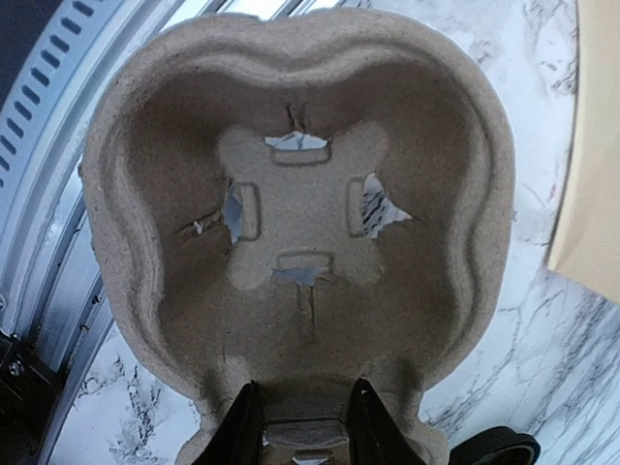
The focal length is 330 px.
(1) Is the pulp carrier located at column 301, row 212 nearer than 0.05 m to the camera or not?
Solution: No.
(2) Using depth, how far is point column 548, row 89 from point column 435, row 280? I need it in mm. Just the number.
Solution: 140
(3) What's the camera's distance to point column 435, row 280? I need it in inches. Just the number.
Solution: 3.4
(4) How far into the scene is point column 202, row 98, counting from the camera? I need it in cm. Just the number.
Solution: 7.5
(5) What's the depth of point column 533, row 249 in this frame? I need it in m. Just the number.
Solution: 0.155
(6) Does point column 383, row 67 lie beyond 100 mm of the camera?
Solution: No.
